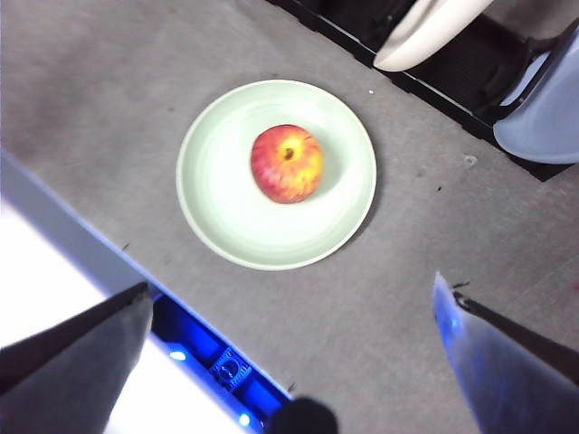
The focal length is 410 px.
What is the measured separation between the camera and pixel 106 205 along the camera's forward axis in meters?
0.43

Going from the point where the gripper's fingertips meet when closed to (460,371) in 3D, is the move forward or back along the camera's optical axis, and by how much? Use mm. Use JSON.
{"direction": "back", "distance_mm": 18}

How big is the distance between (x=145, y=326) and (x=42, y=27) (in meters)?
0.51

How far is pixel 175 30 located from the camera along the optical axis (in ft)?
1.56

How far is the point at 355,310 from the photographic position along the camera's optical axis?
0.40 metres

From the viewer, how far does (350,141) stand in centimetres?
42.2

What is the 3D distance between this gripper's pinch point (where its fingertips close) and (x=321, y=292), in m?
0.28

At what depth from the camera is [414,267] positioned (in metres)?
0.41

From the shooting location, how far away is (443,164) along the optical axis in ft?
1.41

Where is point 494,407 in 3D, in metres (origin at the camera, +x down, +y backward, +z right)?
(0.047, -0.101, 0.049)

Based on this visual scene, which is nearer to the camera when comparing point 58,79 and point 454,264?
point 454,264

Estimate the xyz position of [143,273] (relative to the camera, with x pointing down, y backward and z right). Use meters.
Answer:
(0.059, -0.418, -0.157)

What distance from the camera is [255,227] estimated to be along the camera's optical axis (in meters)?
0.42

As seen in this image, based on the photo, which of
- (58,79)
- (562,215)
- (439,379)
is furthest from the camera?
(58,79)

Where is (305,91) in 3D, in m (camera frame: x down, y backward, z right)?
(-0.131, -0.431, 0.009)

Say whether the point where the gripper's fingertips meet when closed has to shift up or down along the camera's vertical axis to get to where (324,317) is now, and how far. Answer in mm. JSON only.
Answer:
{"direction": "down", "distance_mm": 75}

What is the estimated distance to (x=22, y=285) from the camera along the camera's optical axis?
41.6 cm

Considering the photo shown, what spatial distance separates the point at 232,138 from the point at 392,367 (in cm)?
28.1

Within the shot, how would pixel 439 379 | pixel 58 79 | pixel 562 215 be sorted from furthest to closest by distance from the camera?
pixel 58 79 > pixel 562 215 > pixel 439 379

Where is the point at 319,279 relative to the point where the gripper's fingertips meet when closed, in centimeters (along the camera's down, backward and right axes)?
(3.9, -27.6, 2.3)

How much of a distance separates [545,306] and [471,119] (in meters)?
0.20

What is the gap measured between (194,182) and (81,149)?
13.8 cm

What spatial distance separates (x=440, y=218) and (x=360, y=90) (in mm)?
164

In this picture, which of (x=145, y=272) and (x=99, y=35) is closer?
(x=145, y=272)

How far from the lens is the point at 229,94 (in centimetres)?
42.9

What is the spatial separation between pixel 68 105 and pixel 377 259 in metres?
0.38

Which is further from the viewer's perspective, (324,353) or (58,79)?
(58,79)
